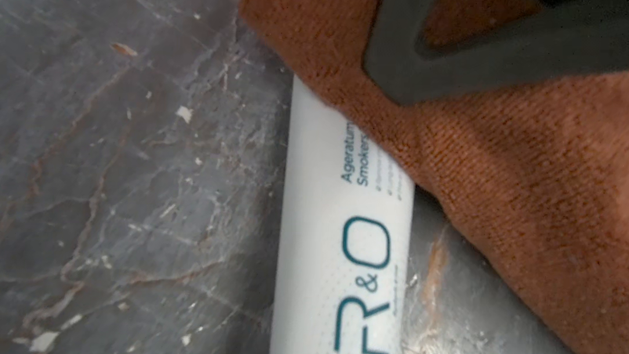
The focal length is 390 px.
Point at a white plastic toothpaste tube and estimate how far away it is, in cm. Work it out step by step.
Position in the image: (346, 190)
Endpoints: (273, 318), (399, 329)
Apparent span = √((399 - 273)² + (329 - 318)²) = 126 px
True span ≈ 2.8 cm
Distance = focal length × true span / apparent span = 390 × 2.8 / 126 = 8.7 cm
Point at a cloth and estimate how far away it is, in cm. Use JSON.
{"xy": [582, 176], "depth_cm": 9.3}
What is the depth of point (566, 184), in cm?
9.5
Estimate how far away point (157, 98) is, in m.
0.114
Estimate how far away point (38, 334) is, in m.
0.092
